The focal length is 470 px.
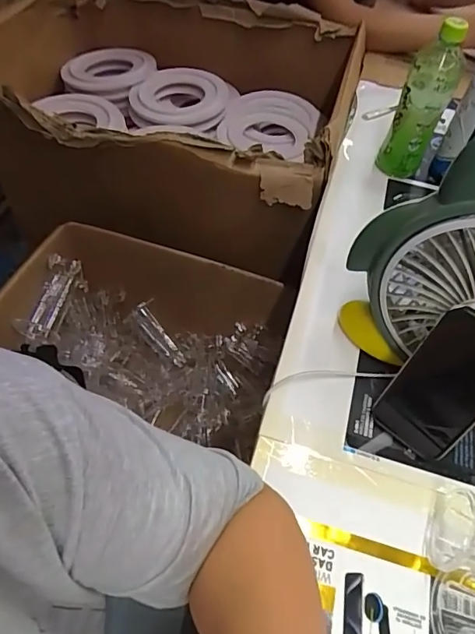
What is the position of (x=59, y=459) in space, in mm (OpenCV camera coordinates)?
(-84, 67, 221)

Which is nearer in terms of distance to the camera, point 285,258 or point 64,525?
point 64,525

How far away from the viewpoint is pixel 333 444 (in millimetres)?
461

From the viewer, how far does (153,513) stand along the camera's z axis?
0.850ft

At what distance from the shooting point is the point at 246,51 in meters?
1.000

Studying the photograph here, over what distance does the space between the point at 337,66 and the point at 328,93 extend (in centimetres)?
7.2

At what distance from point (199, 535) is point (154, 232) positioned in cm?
73.4

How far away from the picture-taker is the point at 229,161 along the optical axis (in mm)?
677

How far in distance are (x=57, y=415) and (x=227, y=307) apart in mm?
595

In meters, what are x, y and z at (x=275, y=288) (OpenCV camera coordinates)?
(0.061, -0.046, 0.755)

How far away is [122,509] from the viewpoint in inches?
9.71

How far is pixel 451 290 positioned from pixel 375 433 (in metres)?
0.158

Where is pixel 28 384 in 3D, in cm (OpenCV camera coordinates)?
(-9.9, 3.2, 22.2)

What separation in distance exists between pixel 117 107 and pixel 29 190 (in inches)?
9.88

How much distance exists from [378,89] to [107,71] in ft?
1.911

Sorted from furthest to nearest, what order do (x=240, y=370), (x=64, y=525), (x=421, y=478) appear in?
1. (x=240, y=370)
2. (x=421, y=478)
3. (x=64, y=525)

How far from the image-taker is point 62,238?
2.470ft

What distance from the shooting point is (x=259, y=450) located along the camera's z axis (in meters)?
0.455

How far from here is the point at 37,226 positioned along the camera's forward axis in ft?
3.367

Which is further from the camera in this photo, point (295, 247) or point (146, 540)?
point (295, 247)

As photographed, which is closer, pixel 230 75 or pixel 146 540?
pixel 146 540

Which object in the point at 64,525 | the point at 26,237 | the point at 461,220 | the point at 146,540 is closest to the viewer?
the point at 64,525

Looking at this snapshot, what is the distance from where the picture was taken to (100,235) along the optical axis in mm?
767
